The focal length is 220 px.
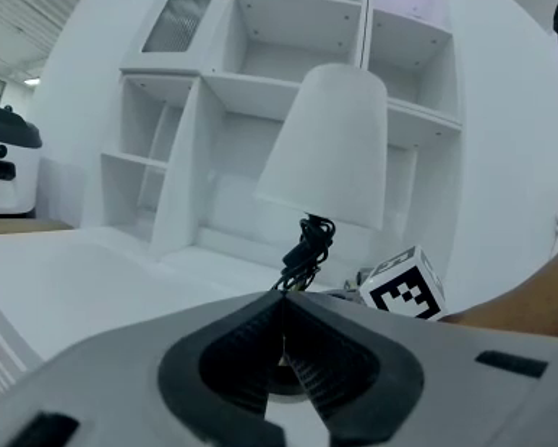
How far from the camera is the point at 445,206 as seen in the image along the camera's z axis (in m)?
0.47

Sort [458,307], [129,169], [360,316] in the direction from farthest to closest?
[129,169], [458,307], [360,316]

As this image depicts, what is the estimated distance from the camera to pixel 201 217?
73.6 centimetres

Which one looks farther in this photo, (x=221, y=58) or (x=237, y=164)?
(x=237, y=164)

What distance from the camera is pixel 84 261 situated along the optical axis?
39.8cm

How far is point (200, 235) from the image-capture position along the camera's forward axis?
2.394 ft

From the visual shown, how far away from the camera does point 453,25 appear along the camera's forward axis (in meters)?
0.38

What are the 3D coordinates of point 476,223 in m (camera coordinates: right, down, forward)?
(0.467, 0.019, 0.419)

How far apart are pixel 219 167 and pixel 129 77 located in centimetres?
40.9

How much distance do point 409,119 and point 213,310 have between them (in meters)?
0.57

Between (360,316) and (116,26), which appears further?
(116,26)

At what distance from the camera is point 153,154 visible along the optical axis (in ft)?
2.33

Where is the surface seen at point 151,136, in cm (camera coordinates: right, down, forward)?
(-47.0, -30.1, 68.5)

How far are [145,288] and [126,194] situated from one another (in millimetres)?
430

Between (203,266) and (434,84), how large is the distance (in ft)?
2.91

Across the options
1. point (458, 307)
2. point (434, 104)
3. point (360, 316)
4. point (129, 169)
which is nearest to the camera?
point (360, 316)

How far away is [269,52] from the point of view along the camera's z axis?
0.65 metres

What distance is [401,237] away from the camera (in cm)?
68.5

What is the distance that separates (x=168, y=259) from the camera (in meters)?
0.56

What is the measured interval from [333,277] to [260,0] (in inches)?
35.61

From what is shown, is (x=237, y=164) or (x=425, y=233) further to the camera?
(x=237, y=164)

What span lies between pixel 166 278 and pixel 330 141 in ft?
1.51

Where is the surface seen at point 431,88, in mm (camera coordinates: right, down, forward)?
(495, -412, 527)
